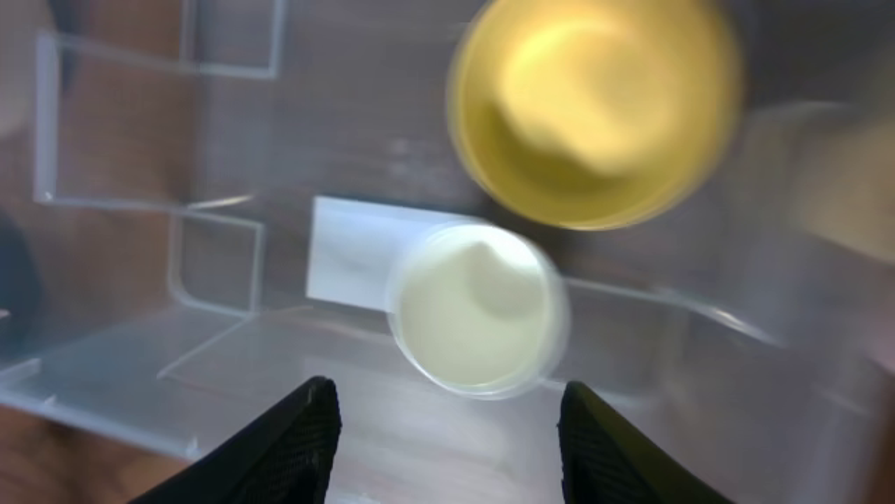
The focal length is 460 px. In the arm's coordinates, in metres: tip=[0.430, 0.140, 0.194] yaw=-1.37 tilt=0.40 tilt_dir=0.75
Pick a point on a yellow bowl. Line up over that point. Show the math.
Yellow bowl: at (536, 179)
Going straight down, the gripper lands at: (513, 279)
Offset right in the image ≈ 0.014 m
Offset up in the image ≈ 0.059 m
Image right, in the arm's axes = (cos(yaw), sin(yaw)) = (cos(-1.37), sin(-1.37)) = (0.199, -0.980)
Image up, in the arm's axes = (-sin(yaw), cos(yaw)) = (0.980, 0.199)
Move = offset right · image right + offset up · image up = 0.014 · (0.199, -0.980) + 0.059 · (0.980, 0.199) = (0.061, -0.002) m
New position = tip + move = (0.430, 0.140) + (0.061, -0.002) = (0.491, 0.138) m
Distance to move = √(0.061² + (-0.002)²) = 0.061 m
Already lined up (within 0.02 m)? 0.061 ≥ 0.02, so no
